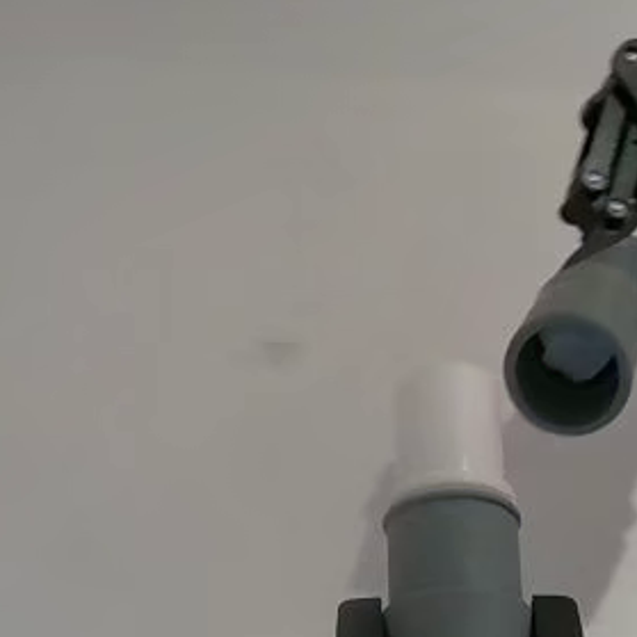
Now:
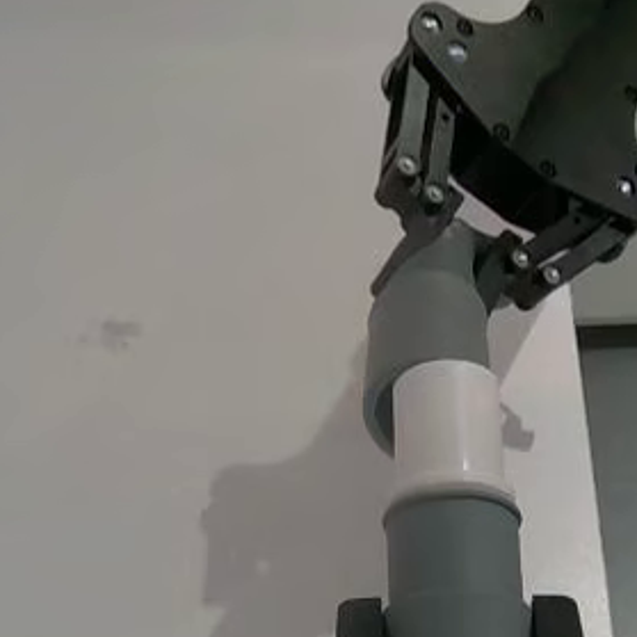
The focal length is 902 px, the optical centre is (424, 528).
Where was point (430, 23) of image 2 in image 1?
[633, 57]
